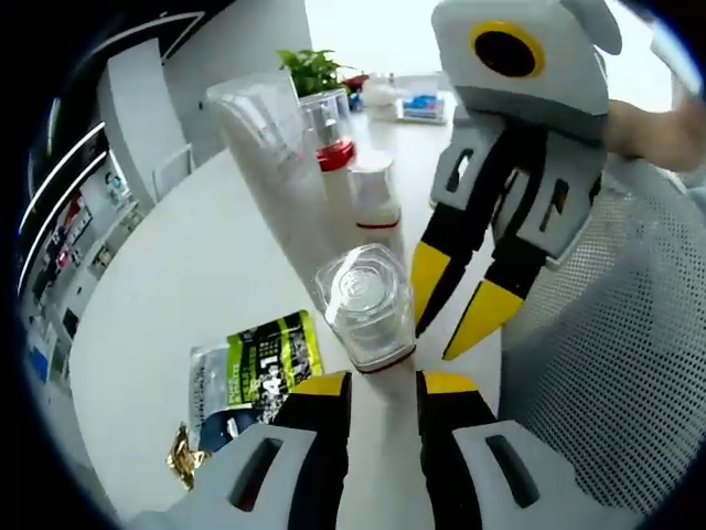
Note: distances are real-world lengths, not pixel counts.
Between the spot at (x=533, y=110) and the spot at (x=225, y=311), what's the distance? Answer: 0.31 m
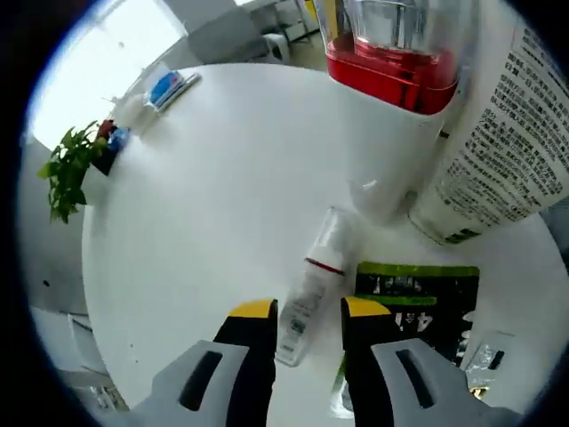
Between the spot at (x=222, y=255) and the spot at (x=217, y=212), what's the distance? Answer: 0.05 m
